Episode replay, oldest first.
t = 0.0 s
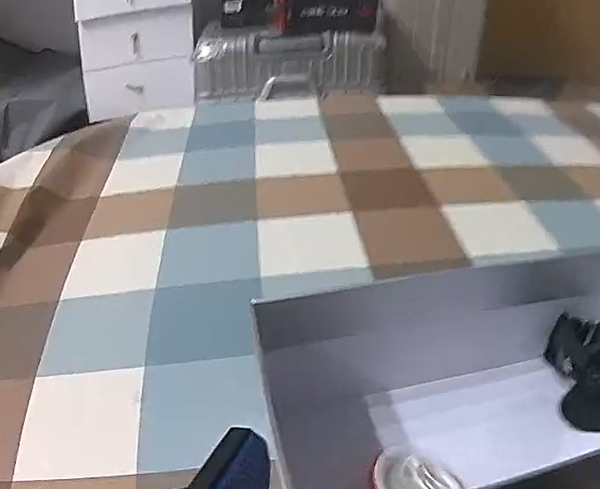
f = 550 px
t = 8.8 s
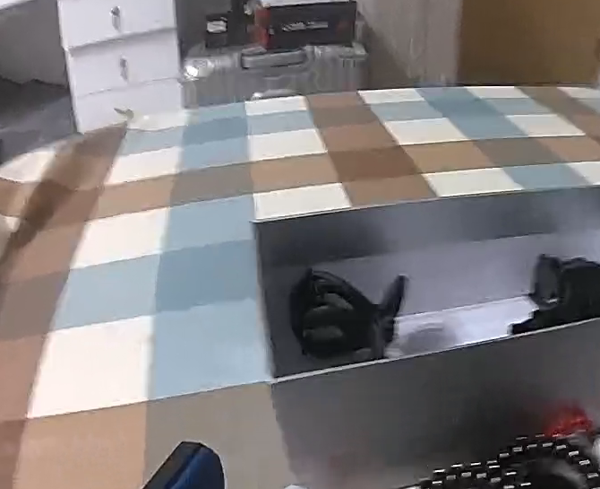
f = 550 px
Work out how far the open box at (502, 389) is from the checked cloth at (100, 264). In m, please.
0.264 meters.

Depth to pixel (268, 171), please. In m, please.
0.433 meters.

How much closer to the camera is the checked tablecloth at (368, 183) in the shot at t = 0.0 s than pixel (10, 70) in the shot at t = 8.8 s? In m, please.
1.390 meters.

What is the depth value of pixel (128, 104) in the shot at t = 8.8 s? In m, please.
1.541 meters.

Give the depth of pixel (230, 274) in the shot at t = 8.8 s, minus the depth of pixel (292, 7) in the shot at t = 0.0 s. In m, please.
-0.902 meters.

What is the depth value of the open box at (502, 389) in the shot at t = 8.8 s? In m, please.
0.164 meters.

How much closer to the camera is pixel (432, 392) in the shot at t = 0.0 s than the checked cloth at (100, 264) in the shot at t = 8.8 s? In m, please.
0.105 meters.

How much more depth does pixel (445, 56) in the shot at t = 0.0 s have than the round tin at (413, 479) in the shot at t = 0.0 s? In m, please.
1.290 meters.

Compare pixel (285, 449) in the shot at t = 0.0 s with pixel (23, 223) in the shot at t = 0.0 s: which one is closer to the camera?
Pixel (285, 449) in the shot at t = 0.0 s.

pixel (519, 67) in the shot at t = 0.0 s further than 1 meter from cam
Yes.

